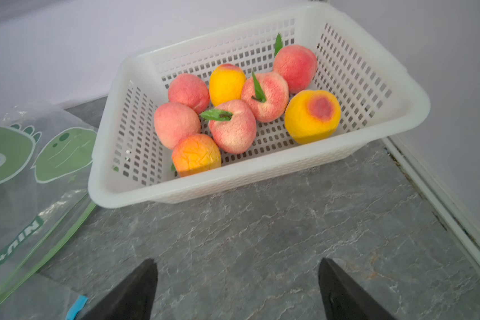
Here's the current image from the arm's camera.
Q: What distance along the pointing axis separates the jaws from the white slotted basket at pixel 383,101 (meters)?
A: Estimated 0.165 m.
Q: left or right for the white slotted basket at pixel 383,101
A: From what I can see, right.
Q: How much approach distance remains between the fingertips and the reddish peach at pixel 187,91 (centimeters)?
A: 25.8 cm.
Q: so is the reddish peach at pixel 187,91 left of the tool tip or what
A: Yep.
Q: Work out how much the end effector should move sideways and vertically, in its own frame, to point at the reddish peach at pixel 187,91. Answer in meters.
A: The gripper should go 0.082 m to the left and 0.049 m up.
